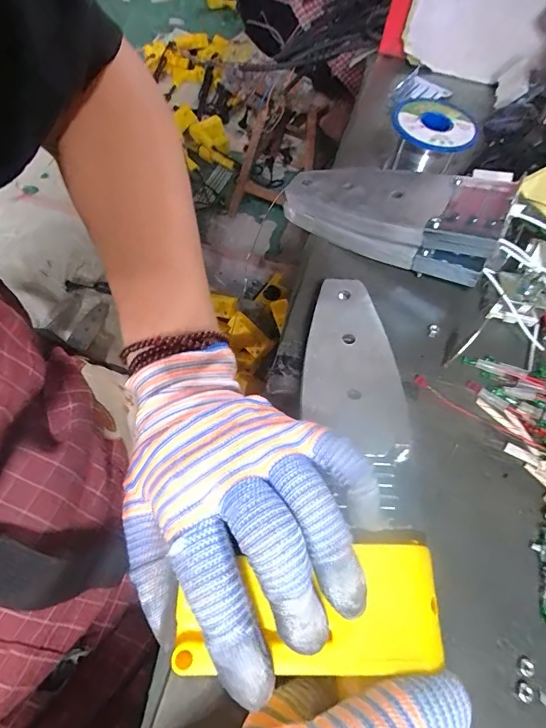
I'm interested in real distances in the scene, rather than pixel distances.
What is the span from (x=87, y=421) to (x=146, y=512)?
12.0cm

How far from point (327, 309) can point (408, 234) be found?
79 mm

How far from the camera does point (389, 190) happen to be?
0.30 m

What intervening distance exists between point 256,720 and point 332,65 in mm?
993

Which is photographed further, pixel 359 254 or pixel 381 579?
pixel 359 254

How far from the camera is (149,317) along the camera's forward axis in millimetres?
237

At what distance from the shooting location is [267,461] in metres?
0.18

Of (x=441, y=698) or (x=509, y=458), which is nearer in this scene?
(x=441, y=698)

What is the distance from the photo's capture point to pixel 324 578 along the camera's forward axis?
166mm

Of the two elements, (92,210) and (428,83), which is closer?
(92,210)

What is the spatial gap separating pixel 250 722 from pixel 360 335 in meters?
0.20

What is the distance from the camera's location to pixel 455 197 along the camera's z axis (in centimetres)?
28.9

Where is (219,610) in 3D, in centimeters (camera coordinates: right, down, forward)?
(-1.9, 8.9, 15.2)

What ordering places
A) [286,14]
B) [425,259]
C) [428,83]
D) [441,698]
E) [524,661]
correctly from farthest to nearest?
[286,14], [428,83], [425,259], [524,661], [441,698]

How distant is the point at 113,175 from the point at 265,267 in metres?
1.09

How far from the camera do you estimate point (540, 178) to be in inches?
12.49

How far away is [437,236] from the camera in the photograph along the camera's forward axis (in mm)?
277

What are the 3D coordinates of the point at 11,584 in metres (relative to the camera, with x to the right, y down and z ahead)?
(-0.140, 0.118, 0.225)

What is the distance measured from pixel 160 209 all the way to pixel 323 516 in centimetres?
19.3

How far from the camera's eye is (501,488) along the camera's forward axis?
0.25m

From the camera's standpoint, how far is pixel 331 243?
0.34 meters

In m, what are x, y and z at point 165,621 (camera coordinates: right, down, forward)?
(-0.045, 0.109, 0.178)

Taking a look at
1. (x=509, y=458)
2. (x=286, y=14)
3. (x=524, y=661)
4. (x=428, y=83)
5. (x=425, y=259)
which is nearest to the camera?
(x=524, y=661)
